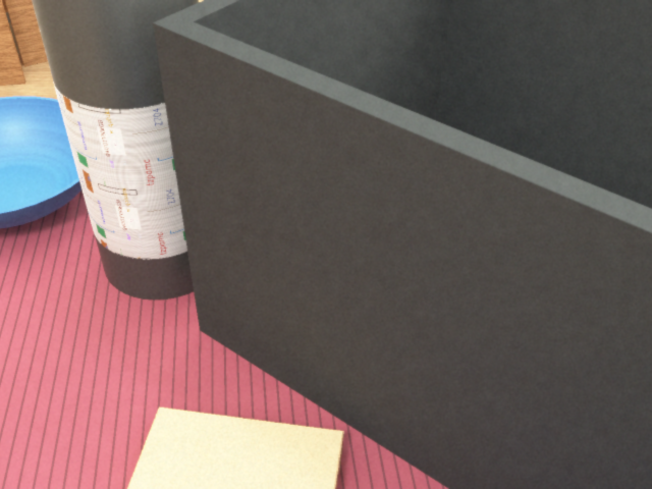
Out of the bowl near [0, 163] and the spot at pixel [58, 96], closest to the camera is the spot at pixel [58, 96].
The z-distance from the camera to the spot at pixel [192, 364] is 0.464 m.
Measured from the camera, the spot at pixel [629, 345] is 0.266 m away.
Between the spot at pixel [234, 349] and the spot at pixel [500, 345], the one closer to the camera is the spot at pixel [500, 345].
